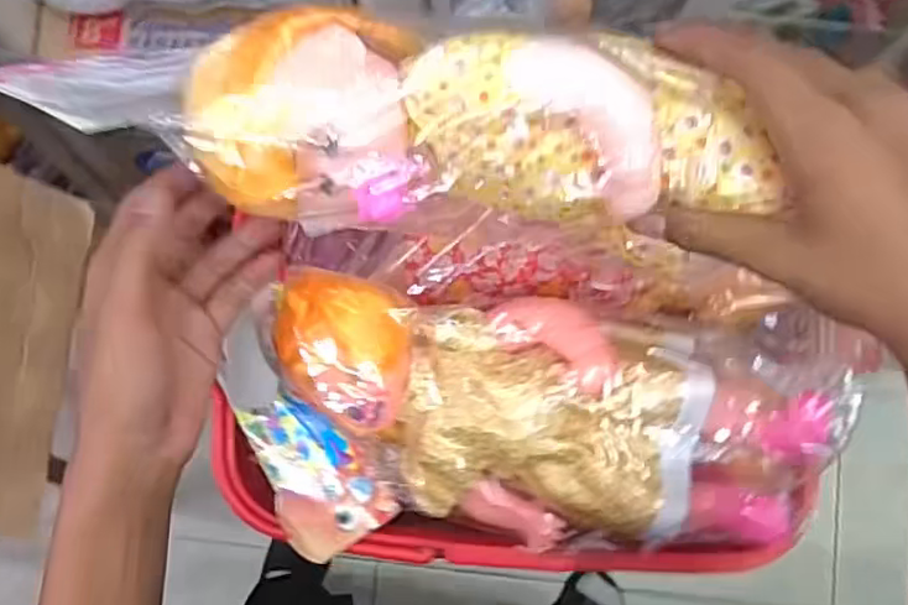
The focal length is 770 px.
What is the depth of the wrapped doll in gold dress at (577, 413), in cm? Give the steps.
Endpoints: (217, 380), (831, 462)
Actual size ≈ 37.0 cm
Apparent size = √((831 − 217)² + (462 − 380)²) = 619 px
Distance from the camera = focal length × actual size ÷ apparent size = 770 × 37.0 ÷ 619 = 46.0 cm
